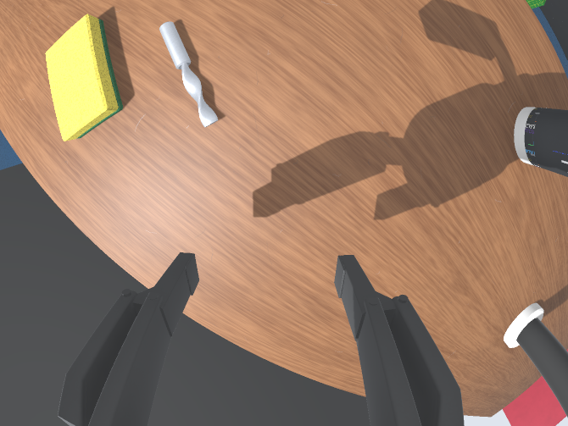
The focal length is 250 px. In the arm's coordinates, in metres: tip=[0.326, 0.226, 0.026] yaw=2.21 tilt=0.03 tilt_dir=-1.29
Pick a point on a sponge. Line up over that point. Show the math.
Sponge: at (82, 79)
Spot straight below the gripper: (271, 228)
Gap right in the picture ≈ -0.151 m
Gap up in the picture ≈ 0.130 m
Picture right, in the arm's axes = (cos(yaw), sin(yaw)) = (cos(2.21), sin(2.21)) = (-0.597, 0.803)
Picture up, in the arm's axes = (-sin(yaw), cos(yaw)) = (-0.803, -0.597)
Move = gap right * picture right + gap up * picture up = -0.151 * (-0.597, 0.803) + 0.130 * (-0.803, -0.597) = (-0.014, -0.199) m
New position = tip + move = (0.326, 0.226) + (-0.014, -0.199) = (0.312, 0.027) m
Length of the move = sqrt((-0.014)^2 + (-0.199)^2) = 0.199 m
Already lined up (within 0.02 m)? 0.199 >= 0.02, so no
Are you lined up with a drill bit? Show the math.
Drill bit: at (187, 74)
Spot straight below the gripper: (271, 228)
Gap right in the picture ≈ -0.060 m
Gap up in the picture ≈ 0.121 m
Picture right, in the arm's axes = (cos(yaw), sin(yaw)) = (cos(2.21), sin(2.21)) = (-0.597, 0.803)
Picture up, in the arm's axes = (-sin(yaw), cos(yaw)) = (-0.803, -0.597)
Move = gap right * picture right + gap up * picture up = -0.060 * (-0.597, 0.803) + 0.121 * (-0.803, -0.597) = (-0.061, -0.120) m
New position = tip + move = (0.326, 0.226) + (-0.061, -0.120) = (0.265, 0.106) m
Length of the move = sqrt((-0.061)^2 + (-0.120)^2) = 0.135 m
Lined up (within 0.02 m)? 0.135 >= 0.02, so no
